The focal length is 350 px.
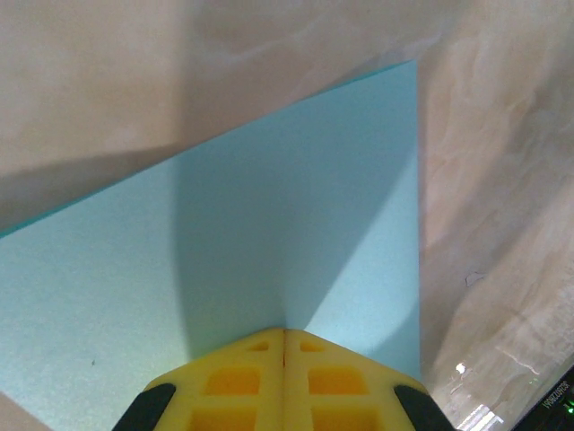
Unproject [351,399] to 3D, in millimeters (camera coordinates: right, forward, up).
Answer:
(12, 61, -31)

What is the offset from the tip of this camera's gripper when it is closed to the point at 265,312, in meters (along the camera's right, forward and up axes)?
(-0.005, -0.007, 0.011)

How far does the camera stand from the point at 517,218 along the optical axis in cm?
14.9

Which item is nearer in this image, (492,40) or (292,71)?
(292,71)

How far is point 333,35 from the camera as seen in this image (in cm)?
6.9

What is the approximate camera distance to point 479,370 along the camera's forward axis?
0.197m

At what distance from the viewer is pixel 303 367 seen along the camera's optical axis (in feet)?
0.233

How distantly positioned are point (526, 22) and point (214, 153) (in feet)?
0.333

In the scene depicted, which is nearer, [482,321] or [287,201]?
[287,201]

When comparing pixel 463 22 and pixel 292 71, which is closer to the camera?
pixel 292 71

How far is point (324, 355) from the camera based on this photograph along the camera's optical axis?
0.251 feet

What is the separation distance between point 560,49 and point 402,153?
77 millimetres

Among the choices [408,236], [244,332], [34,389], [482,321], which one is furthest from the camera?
[482,321]

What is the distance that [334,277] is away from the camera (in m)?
0.096

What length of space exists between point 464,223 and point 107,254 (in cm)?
11.5

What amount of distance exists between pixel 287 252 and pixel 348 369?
2.8 cm

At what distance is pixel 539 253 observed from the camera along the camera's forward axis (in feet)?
0.591

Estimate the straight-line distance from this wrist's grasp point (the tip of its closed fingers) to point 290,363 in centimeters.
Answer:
2.2

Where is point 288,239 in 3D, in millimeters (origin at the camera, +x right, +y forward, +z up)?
(2, 82, -5)

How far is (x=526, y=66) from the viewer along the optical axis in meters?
0.110

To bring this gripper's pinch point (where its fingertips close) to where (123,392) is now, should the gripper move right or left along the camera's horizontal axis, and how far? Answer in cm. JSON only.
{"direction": "left", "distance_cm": 3.4}

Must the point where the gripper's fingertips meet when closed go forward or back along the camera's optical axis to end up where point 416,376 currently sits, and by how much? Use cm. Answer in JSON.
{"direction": "forward", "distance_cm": 5.7}

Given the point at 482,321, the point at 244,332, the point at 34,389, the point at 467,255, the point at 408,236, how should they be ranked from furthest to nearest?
the point at 482,321, the point at 467,255, the point at 408,236, the point at 244,332, the point at 34,389

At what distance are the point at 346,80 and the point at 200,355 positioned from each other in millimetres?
69

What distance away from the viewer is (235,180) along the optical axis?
68 millimetres

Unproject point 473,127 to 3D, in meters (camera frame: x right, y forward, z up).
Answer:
(0.058, 0.106, 0.027)

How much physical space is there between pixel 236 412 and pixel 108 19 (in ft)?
0.210
